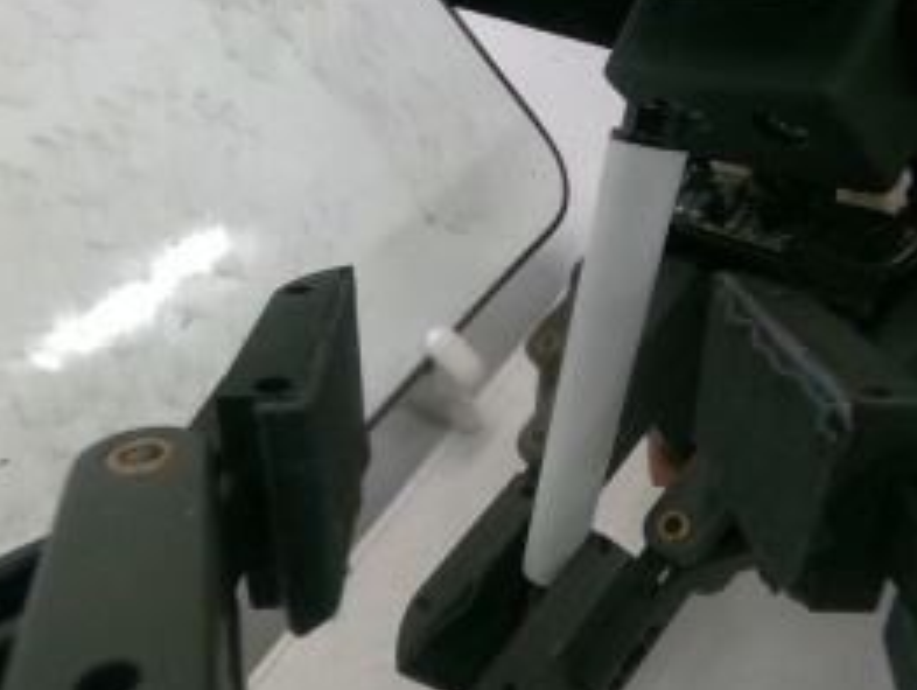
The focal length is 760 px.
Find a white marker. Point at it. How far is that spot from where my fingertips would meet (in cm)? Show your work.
Where the fingertips would meet: at (520, 370), depth ≈ 10.8 cm
White marker: at (593, 352), depth ≈ 12.1 cm
Ahead = object depth − fingertip depth = 12.1 − 10.8 = 1.3 cm
Right of the fingertips ≈ 1.2 cm
Down from the fingertips ≈ -0.4 cm
Distance = √(ahead² + right² + down²) = √(1.3² + 1.2² + (-0.4)²) = 1.8 cm
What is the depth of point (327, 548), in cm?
8.6
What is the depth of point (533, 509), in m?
0.138
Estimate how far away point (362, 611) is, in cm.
22.3
